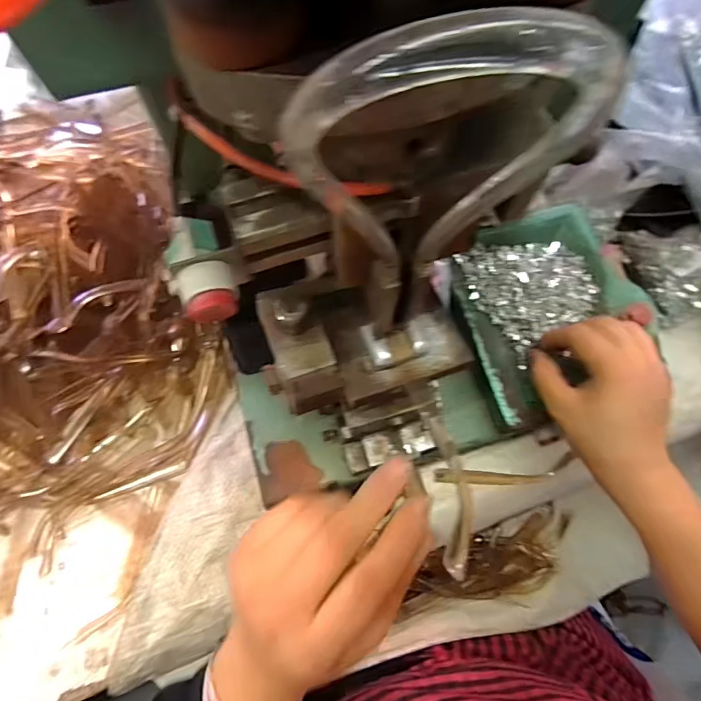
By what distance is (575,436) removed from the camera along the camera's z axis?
0.350 m

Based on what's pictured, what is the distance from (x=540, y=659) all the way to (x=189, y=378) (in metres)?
0.409

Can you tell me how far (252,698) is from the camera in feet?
0.811

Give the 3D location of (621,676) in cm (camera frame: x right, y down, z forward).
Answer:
(28.3, 34.1, 47.3)

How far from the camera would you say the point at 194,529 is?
401 millimetres

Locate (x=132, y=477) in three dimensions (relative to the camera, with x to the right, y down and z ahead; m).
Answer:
(-0.208, 0.122, 0.436)

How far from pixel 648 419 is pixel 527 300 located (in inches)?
6.14

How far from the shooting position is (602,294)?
46.2cm

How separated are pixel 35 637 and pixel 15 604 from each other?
0.035m

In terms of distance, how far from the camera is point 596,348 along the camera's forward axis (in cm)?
35.4

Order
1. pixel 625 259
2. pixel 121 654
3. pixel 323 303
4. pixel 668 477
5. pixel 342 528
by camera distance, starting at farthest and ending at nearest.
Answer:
pixel 625 259
pixel 121 654
pixel 668 477
pixel 323 303
pixel 342 528

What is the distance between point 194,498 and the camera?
1.347ft

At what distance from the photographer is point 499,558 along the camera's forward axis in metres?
0.477

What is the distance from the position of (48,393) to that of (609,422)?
476mm

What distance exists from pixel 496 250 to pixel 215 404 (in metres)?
0.321

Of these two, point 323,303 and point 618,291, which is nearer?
point 323,303

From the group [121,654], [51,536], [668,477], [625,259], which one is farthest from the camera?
[625,259]

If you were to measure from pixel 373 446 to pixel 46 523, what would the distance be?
0.313 meters

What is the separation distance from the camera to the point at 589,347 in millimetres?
357

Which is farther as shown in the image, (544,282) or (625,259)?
(625,259)

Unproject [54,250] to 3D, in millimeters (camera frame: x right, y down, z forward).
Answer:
(-241, -81, 378)

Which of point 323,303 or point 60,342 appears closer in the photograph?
point 323,303

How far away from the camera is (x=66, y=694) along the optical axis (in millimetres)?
378
